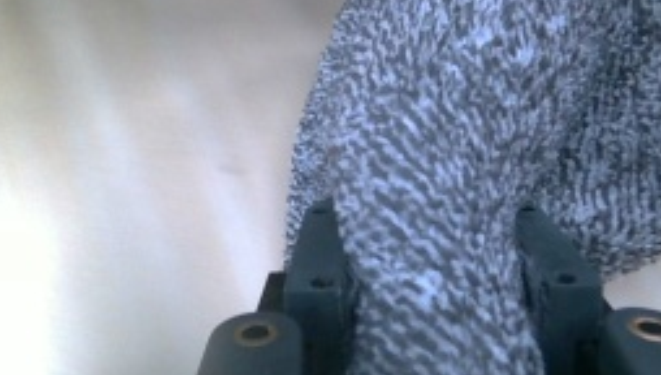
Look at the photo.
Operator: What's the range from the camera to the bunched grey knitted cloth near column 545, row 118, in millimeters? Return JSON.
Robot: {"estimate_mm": 93}
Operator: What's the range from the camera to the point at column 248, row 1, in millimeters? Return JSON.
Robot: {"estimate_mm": 194}
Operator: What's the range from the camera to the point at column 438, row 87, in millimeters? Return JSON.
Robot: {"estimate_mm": 92}
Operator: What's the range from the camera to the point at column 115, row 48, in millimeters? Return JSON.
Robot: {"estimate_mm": 193}
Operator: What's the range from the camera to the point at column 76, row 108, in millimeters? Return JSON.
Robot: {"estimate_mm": 183}
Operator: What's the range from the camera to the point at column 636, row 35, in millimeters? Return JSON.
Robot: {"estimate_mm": 98}
